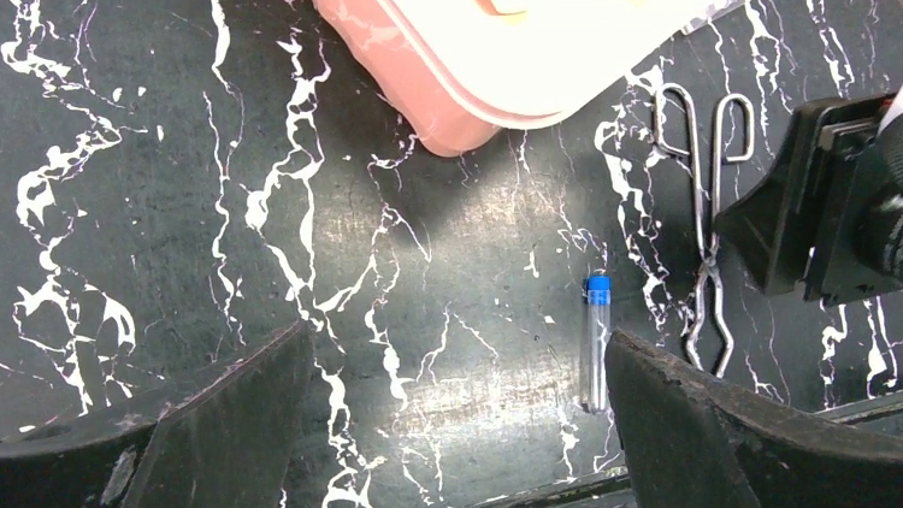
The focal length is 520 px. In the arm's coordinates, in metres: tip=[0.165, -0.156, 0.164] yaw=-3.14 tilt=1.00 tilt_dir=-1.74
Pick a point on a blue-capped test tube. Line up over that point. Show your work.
Blue-capped test tube: at (597, 283)
Going straight down, the gripper lands at: (395, 336)
Gap right in the picture ≈ 0.121 m
Gap up in the picture ≈ 0.032 m
Picture right, in the arm's axes = (cos(yaw), sin(yaw)) = (cos(-3.14), sin(-3.14)) = (-1.000, -0.002)
Picture up, in the arm's axes = (-sin(yaw), cos(yaw)) = (0.002, -1.000)
Move = gap right × picture right + gap up × picture up = 0.121 × (-1.000, -0.002) + 0.032 × (0.002, -1.000) = (-0.121, -0.032) m
New position = tip + move = (0.165, -0.156) + (-0.121, -0.032) = (0.044, -0.188) m
Length of the move = √((-0.121)² + (-0.032)²) = 0.125 m
Lined up already (within 0.02 m)? 0.125 ≥ 0.02, so no
